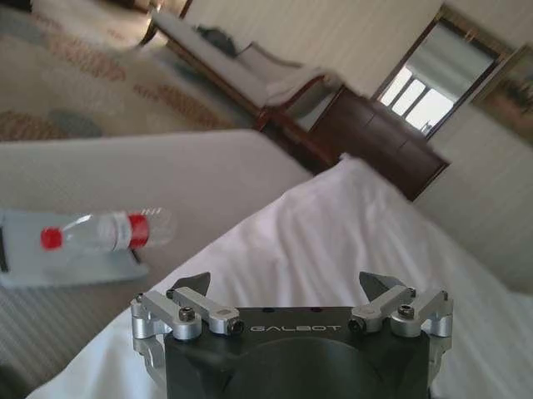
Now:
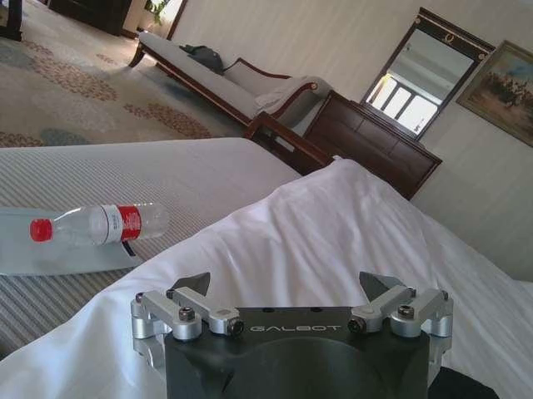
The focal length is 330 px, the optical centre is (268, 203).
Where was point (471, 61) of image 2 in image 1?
[490, 61]
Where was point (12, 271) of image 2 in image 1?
[21, 281]
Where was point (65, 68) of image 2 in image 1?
[75, 44]
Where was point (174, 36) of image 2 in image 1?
[187, 15]
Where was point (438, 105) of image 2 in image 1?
[451, 103]
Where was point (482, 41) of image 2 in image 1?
[503, 41]
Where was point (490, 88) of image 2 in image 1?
[506, 92]
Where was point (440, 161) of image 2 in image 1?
[447, 164]
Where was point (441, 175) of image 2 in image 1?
[447, 178]
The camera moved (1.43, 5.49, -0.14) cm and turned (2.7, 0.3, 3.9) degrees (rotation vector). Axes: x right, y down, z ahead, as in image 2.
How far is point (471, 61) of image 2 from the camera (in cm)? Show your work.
Same point in image 1: (490, 61)
Lens distortion: small
Without the rotation = (490, 61) rotated by (-2.7, -0.3, -3.9) degrees = (474, 65)
Disparity in y = 65 - 61 = 4 px, too small to triangulate
Depth: about 293.7 cm
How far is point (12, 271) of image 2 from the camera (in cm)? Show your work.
Same point in image 1: (21, 281)
Lens distortion: small
Without the rotation = (21, 281) rotated by (-2.7, -0.3, -3.9) degrees = (21, 315)
Disparity in y = 315 - 271 = 44 px
Pixels from centre = 315 - 203 = 112 px
Depth = (focal length * move down - pixels from centre * move ahead) / disparity = (330 * 5.49 - 112 * (-0.14)) / 44 = (1811.7 - (-15.68)) / 44 = 1827.38 / 44 = 41.5 cm
